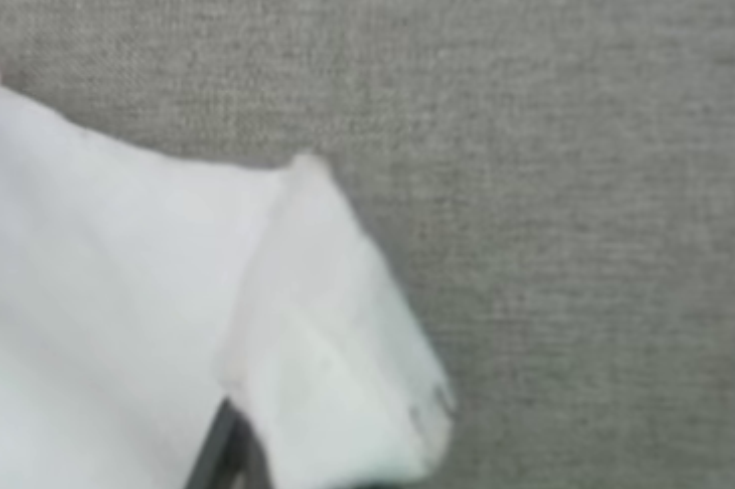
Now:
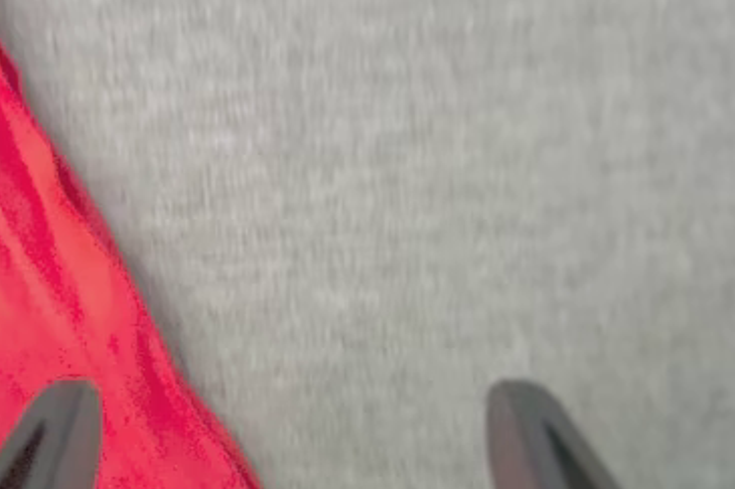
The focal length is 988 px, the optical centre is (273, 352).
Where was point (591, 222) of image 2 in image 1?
out of view
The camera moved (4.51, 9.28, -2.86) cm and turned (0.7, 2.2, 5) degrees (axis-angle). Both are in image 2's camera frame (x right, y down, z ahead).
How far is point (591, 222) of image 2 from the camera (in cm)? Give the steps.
Same point in image 1: out of view, so can't triangulate
Depth ≈ 15.8 cm
